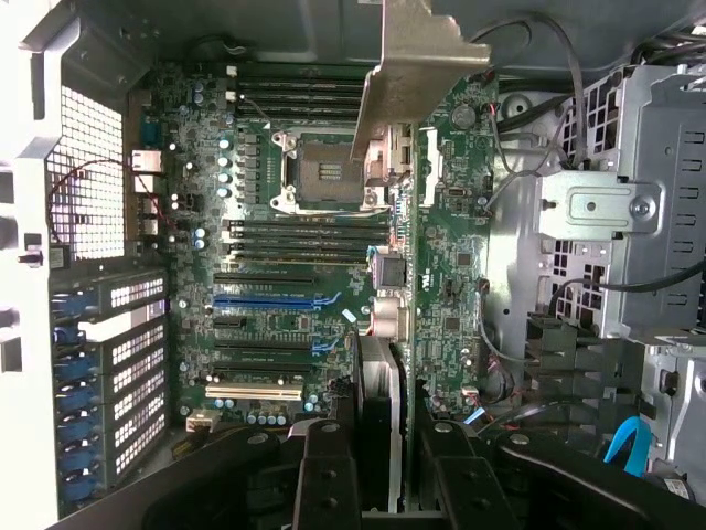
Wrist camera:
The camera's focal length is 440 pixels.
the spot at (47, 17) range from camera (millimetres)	231
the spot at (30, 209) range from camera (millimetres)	236
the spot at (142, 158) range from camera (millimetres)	350
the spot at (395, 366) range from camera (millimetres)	128
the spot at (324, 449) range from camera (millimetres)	96
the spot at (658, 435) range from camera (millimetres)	309
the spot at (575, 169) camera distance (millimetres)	324
